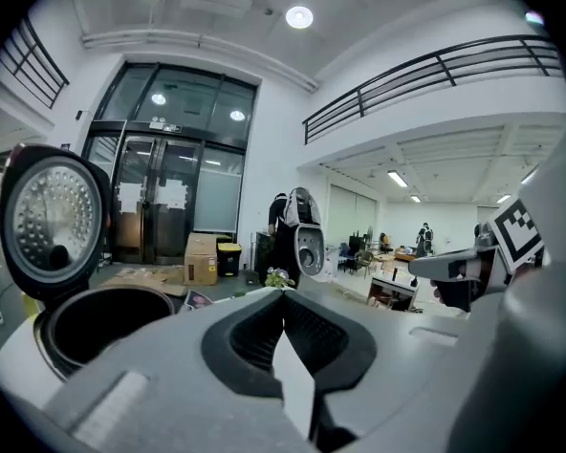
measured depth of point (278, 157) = 3003 millimetres.
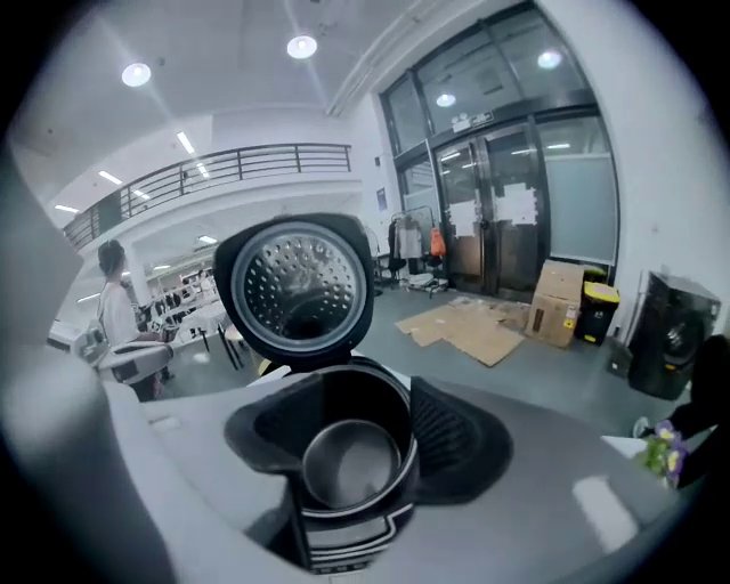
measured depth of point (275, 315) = 289 millimetres.
